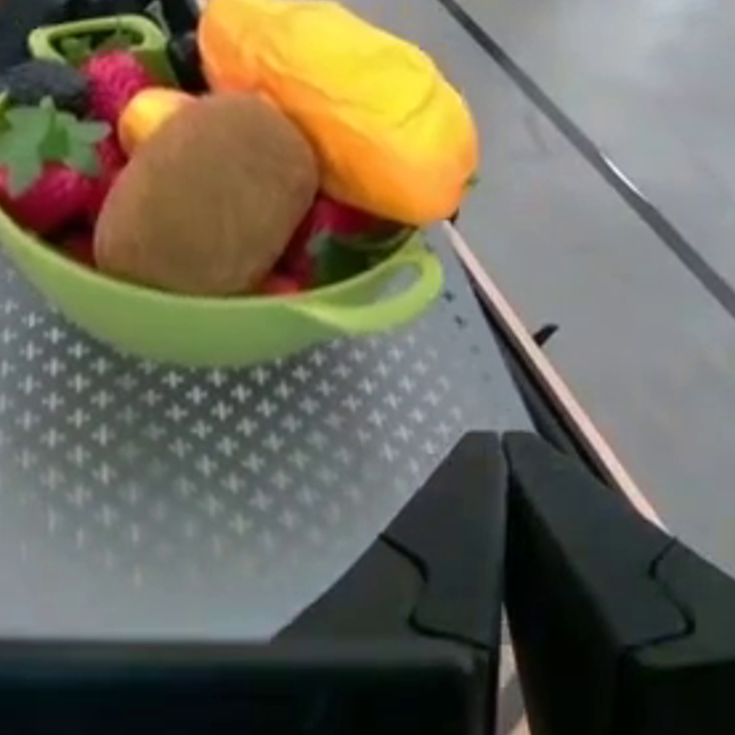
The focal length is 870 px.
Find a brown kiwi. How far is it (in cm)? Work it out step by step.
Pixel: (216, 187)
Edge pixels: (156, 286), (270, 101)
Span in the image = sqrt((270 - 156)^2 + (286 - 101)^2) = 217 px
Physical span ≈ 6.6 cm
Distance = focal length * physical span / span in the image = 870 * 6.6 / 217 = 26.5 cm
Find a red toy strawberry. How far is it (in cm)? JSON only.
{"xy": [38, 160], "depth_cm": 26.6}
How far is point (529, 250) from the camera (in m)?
2.192
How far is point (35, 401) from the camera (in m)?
0.293
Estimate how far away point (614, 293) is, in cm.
214.3
